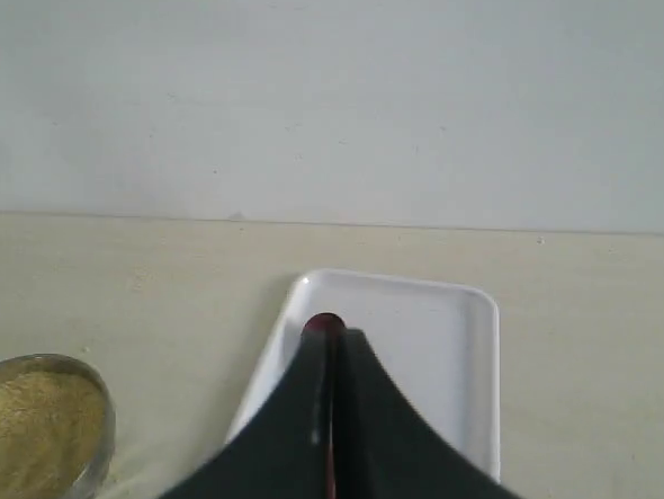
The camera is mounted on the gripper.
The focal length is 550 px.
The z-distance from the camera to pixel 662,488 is 0.386 meters.
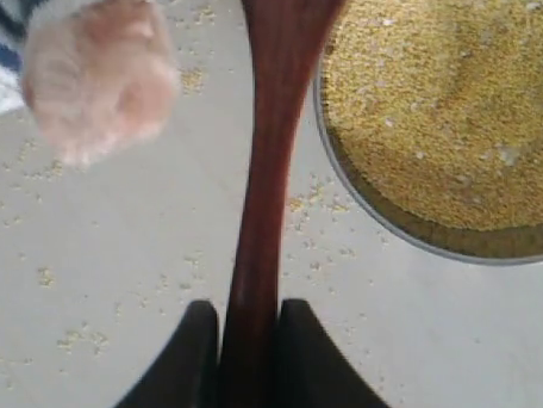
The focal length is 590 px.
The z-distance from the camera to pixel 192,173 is 0.309 meters.
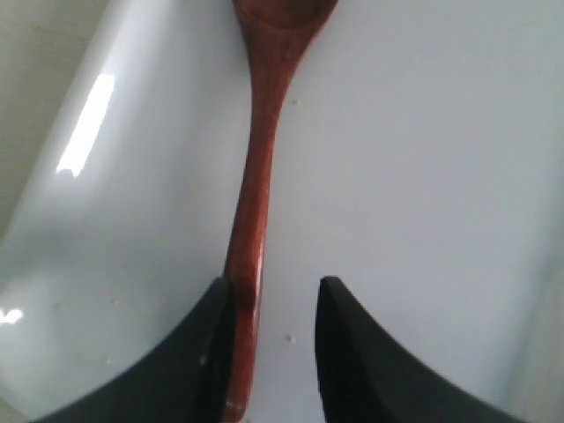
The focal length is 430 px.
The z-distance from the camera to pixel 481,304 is 0.153 meters.
